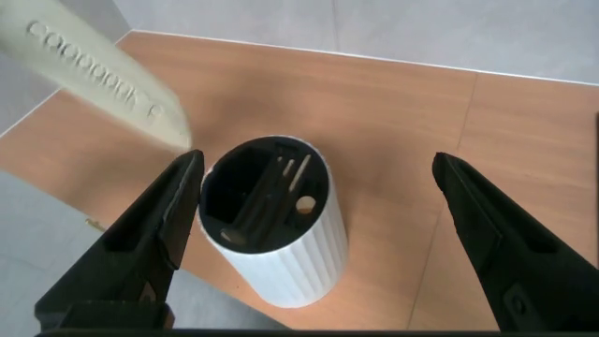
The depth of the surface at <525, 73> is 59.8 cm.
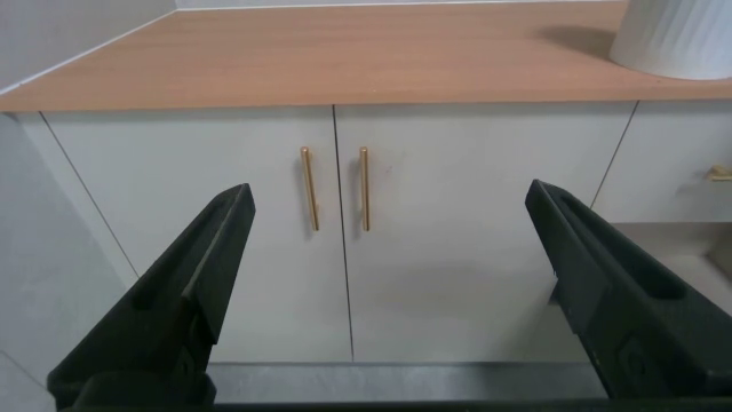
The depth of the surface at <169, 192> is 55.3 cm.
